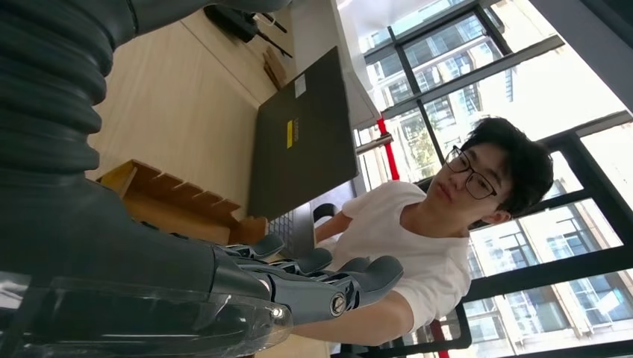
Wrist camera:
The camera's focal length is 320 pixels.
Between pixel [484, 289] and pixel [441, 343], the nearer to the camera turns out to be pixel [441, 343].
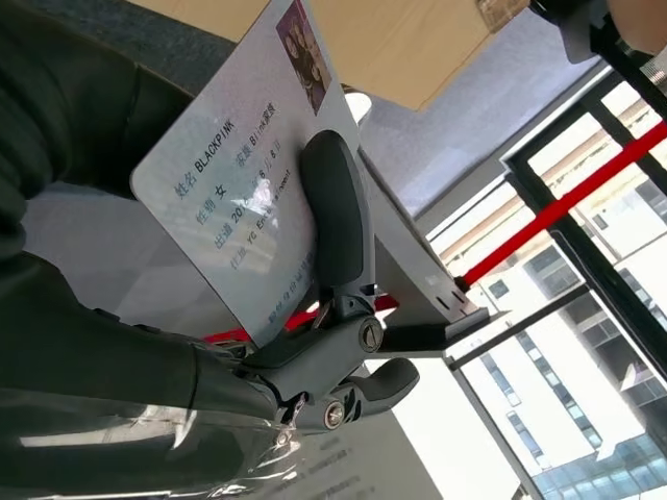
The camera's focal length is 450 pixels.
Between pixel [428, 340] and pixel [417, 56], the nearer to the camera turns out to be pixel [417, 56].
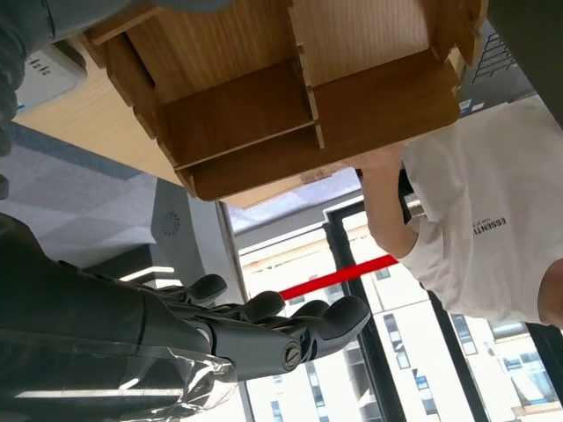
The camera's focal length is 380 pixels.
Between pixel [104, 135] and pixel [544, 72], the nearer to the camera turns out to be pixel [544, 72].
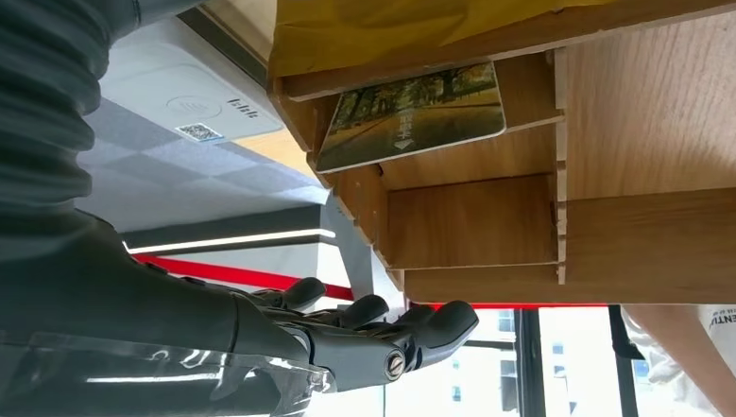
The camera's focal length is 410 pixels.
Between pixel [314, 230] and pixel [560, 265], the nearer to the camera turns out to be pixel [560, 265].
